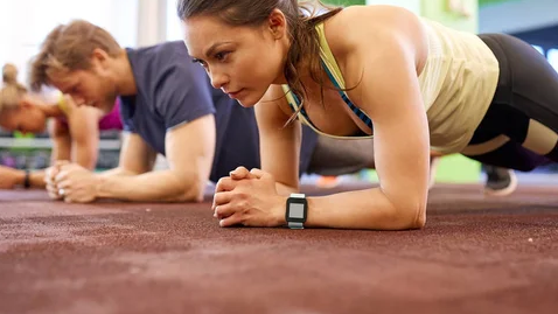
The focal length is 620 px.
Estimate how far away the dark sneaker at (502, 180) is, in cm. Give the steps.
Opposite edges: (484, 180), (517, 180)
True span parallel to the image plane: about 13.8 cm
Span in the image = 517 - 484 = 33 px
Depth = focal length * true span / span in the image = 620 * 13.8 / 33 = 259.3 cm
